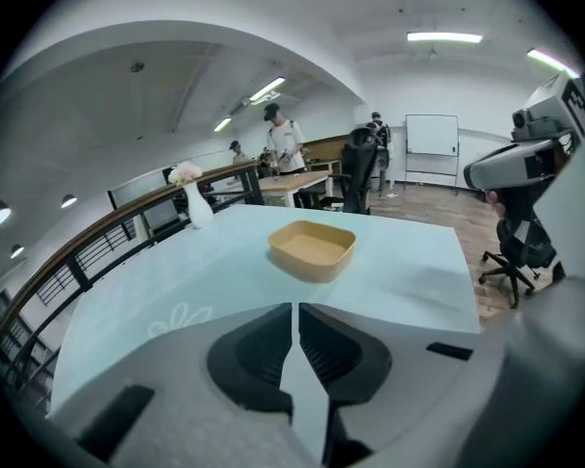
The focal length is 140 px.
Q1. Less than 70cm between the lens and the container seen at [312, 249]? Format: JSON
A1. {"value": true}

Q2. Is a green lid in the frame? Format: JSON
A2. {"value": false}

